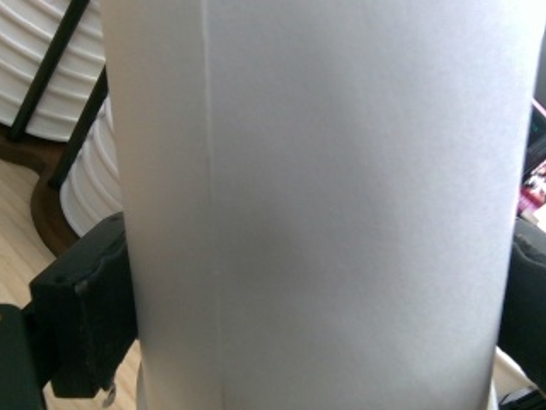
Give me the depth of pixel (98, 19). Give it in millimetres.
About 180 millimetres
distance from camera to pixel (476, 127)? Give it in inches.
About 2.0 inches
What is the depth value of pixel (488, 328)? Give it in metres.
About 0.063 metres
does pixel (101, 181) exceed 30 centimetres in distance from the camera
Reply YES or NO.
NO
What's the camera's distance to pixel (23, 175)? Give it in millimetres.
About 207 millimetres
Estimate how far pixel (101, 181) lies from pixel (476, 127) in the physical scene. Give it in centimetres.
About 16.6 centimetres
